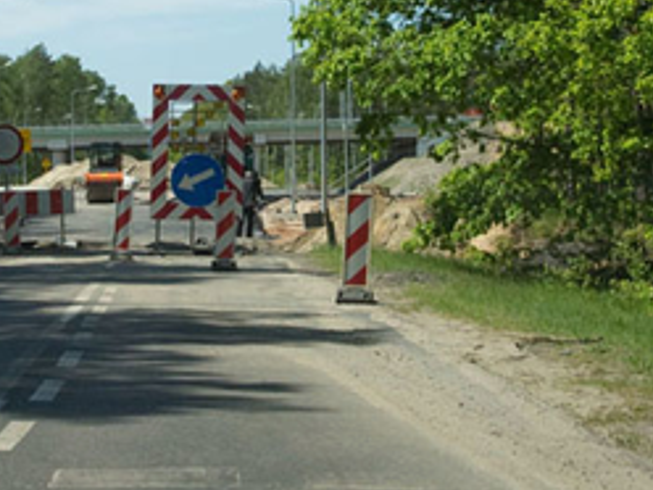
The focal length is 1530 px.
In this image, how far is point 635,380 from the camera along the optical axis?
1203 centimetres

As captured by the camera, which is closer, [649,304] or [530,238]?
[649,304]

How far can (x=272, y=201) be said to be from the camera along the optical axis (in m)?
72.9

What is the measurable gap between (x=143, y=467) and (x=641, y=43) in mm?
13860

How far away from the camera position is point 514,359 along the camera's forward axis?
45.1ft

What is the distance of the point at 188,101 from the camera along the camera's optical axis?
29411 millimetres

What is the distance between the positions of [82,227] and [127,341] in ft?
121

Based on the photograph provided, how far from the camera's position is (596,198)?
2422cm

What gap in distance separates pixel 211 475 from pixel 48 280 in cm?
1628

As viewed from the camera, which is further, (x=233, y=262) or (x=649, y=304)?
(x=233, y=262)

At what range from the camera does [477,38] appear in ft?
74.9

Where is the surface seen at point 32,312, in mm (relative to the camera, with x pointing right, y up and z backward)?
(-3510, -815, -18159)

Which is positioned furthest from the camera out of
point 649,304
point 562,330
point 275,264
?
point 275,264

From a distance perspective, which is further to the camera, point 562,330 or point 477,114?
point 477,114

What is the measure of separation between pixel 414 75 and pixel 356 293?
4873 millimetres

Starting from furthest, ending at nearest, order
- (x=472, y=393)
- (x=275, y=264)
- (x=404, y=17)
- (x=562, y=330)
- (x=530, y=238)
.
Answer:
(x=530, y=238), (x=275, y=264), (x=404, y=17), (x=562, y=330), (x=472, y=393)

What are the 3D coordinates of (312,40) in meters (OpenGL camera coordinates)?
(-0.23, 3.24, -24.31)

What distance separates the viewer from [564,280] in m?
24.4

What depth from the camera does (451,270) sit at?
25822 mm

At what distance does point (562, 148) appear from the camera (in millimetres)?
24539

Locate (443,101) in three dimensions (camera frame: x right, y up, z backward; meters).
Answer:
(1.76, 2.19, -23.55)

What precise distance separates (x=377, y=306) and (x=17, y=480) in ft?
38.9

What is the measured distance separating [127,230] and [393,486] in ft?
74.4
